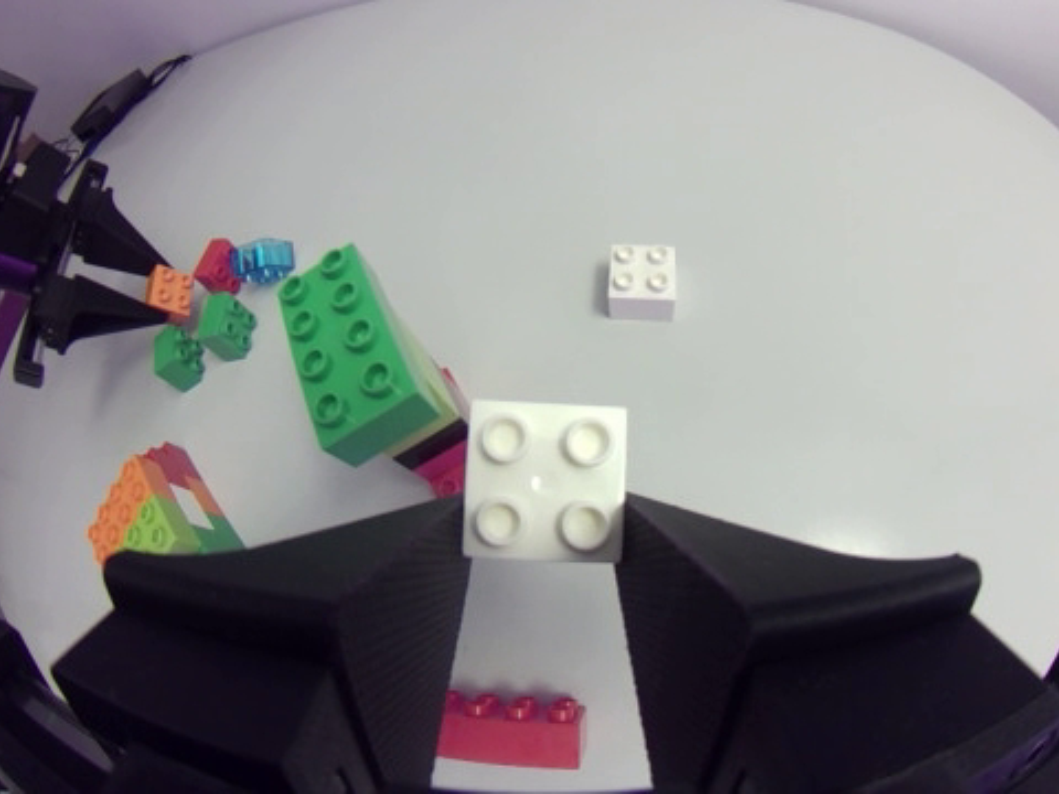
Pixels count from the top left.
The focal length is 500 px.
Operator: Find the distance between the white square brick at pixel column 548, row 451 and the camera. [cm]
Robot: It's roughly 9.8 cm from the lens.
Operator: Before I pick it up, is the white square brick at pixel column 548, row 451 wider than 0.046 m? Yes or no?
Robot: No
